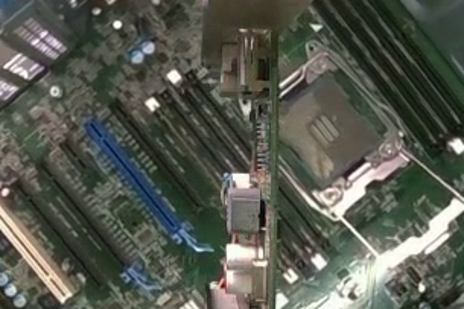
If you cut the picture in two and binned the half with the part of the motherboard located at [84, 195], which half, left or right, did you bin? left
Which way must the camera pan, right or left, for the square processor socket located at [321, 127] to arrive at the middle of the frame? right
